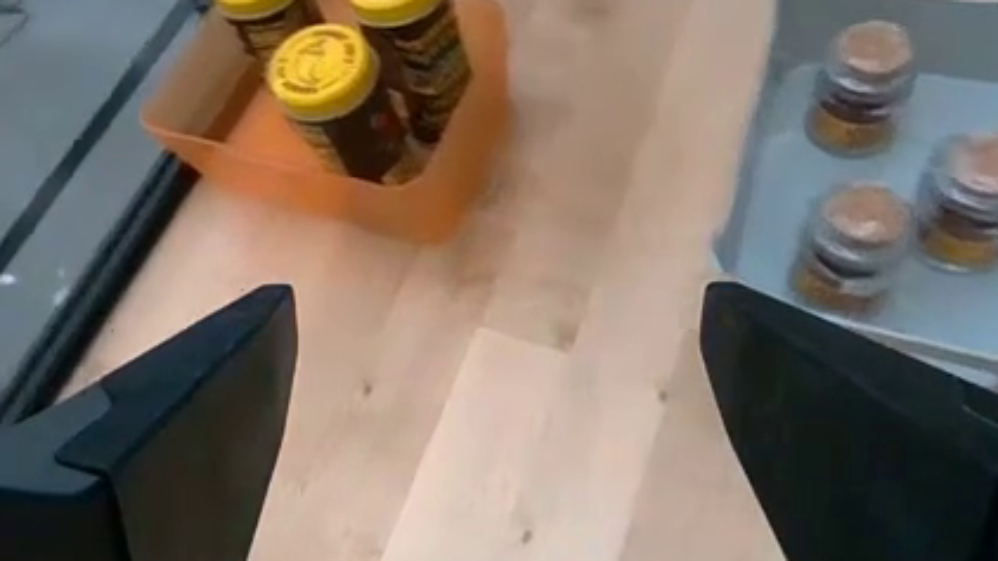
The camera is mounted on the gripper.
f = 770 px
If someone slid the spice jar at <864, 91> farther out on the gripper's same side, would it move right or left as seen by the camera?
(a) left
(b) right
(b) right

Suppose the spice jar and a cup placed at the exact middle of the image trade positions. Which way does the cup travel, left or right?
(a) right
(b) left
(a) right

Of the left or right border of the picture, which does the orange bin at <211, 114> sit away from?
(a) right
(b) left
(a) right

